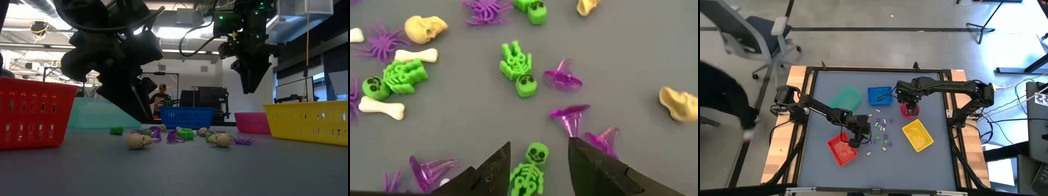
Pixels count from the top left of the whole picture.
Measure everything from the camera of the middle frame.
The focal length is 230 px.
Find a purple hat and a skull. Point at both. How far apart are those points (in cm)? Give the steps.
Purple hat: pixel (572, 116), depth ≈ 13.2 cm
Skull: pixel (681, 104), depth ≈ 13.0 cm
Offset in the image plane ≈ 6.2 cm
Depth offset = 13.2 - 13.0 = 0.2 cm
Distance = √(offset in the image plane² + depth offset²) = √(6.2² + 0.2²) = 6.2 cm
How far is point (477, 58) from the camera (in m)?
0.145
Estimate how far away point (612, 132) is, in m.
0.134
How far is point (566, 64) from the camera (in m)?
0.146
